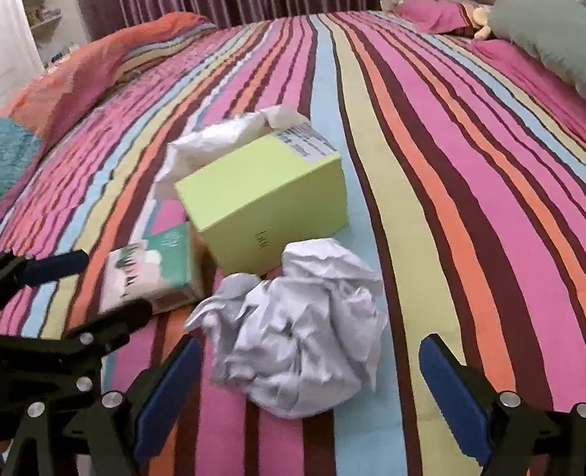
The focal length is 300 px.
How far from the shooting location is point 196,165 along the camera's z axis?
0.19m

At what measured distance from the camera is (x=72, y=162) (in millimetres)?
379

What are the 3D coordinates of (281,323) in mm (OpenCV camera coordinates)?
(-5, 32, 110)

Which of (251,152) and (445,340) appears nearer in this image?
(445,340)

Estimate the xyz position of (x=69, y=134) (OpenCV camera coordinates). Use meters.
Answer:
(-0.493, -0.234, 0.495)

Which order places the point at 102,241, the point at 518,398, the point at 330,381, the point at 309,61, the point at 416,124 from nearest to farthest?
the point at 518,398
the point at 330,381
the point at 102,241
the point at 416,124
the point at 309,61

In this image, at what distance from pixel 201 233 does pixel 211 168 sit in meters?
0.05

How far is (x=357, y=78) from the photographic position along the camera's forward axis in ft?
1.20

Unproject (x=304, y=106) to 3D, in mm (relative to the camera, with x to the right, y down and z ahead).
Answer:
(12, -151, 320)

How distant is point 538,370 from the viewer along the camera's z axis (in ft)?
0.34

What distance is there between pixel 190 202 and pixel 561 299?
0.22 meters

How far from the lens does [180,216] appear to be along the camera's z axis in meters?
0.23

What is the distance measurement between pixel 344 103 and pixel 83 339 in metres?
0.32

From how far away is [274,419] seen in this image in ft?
0.40

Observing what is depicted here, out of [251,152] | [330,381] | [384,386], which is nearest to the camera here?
[330,381]

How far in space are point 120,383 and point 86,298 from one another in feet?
0.28

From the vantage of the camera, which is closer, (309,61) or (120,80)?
(309,61)

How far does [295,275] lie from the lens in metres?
0.12

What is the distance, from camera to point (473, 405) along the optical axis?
0.203ft

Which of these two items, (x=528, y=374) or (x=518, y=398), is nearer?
(x=518, y=398)

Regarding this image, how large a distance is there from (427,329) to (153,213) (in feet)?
0.73

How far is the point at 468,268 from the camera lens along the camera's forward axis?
0.506 ft
